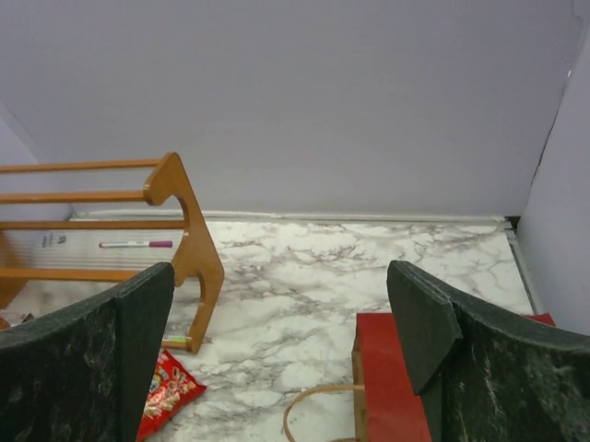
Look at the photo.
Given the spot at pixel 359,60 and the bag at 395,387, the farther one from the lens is the spot at pixel 359,60.
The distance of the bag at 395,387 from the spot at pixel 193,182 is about 673 mm.
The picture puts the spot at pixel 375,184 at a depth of 809 mm.
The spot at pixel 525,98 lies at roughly 629 mm from the camera.
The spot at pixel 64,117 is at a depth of 828 mm.
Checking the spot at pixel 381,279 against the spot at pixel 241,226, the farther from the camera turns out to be the spot at pixel 241,226.
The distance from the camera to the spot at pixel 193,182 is 897 mm.
